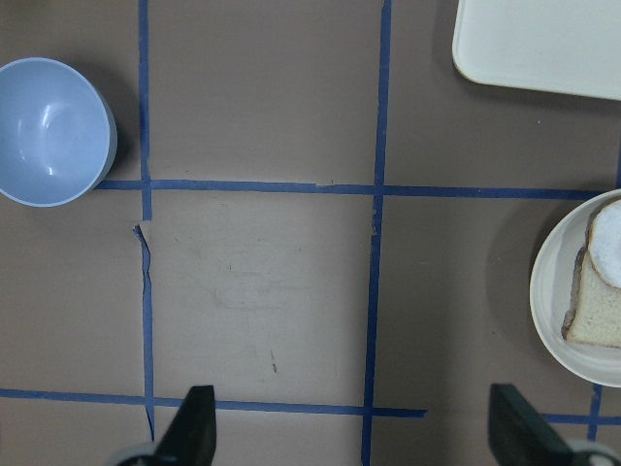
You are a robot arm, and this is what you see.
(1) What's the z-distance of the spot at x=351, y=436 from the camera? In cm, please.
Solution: The depth is 49.2 cm.
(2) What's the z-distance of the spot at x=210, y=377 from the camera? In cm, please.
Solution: The depth is 49.1 cm.
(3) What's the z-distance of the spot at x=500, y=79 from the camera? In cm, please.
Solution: The depth is 43.7 cm.
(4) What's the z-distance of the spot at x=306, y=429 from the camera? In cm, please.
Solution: The depth is 49.4 cm.
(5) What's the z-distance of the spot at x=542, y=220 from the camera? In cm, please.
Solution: The depth is 45.7 cm.
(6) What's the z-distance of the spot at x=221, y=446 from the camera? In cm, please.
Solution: The depth is 50.0 cm.
